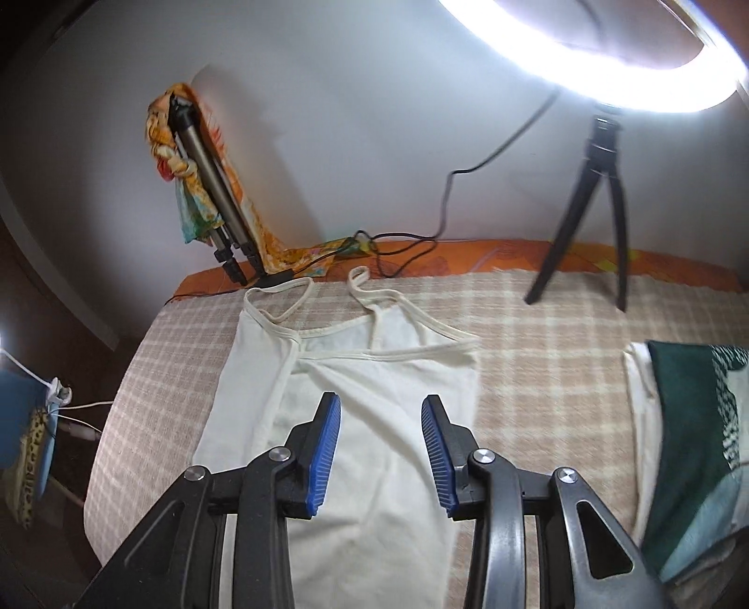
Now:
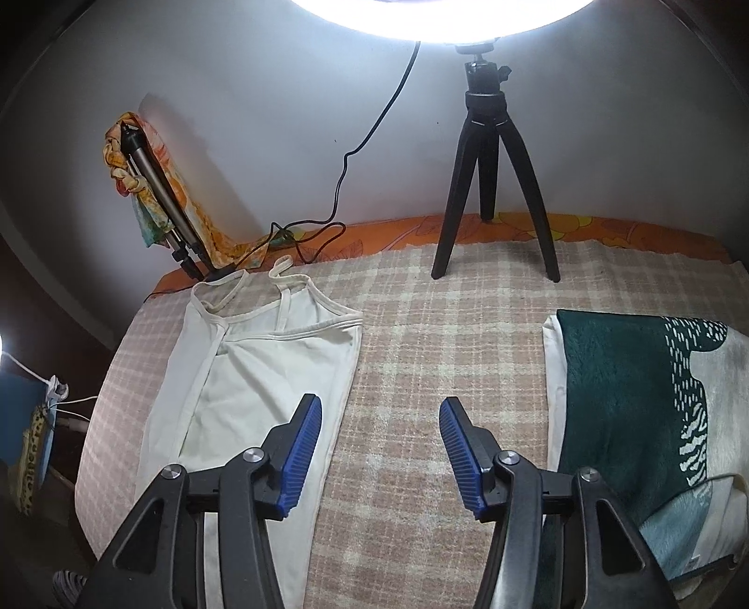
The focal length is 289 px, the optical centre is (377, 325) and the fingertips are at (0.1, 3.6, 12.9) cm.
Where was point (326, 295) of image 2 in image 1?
[429, 315]
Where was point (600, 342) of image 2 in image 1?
[678, 367]
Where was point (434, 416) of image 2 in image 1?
[553, 432]
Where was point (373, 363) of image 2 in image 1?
[491, 386]
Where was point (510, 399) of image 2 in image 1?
[607, 413]
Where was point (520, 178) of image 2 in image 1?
[616, 223]
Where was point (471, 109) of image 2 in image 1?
[592, 158]
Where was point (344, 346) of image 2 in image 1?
[464, 370]
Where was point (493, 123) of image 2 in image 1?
[607, 174]
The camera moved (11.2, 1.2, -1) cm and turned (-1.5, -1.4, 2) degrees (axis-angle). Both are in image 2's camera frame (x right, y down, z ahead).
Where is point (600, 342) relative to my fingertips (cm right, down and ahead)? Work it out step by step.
In image 1: (678, 367)
Lens distortion: too large to triangulate
Depth ≈ 14.0 cm
Right of the camera ≈ 13.9 cm
Down from the camera ≈ 1.1 cm
From the fingertips = (right, down, depth) - fingertips = (13.9, 1.1, 14.0) - (0.1, 3.6, 12.9) = (13.8, -2.5, 1.1) cm
Is that point where the fingertips would close? no
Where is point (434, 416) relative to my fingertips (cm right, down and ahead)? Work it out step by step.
In image 1: (553, 432)
Lens distortion: too large to triangulate
Depth ≈ 20.6 cm
Right of the camera ≈ 4.3 cm
Down from the camera ≈ 6.8 cm
From the fingertips = (right, down, depth) - fingertips = (4.3, 6.8, 20.6) - (0.1, 3.6, 12.9) = (4.2, 3.2, 7.7) cm
Is that point where the fingertips would close? no
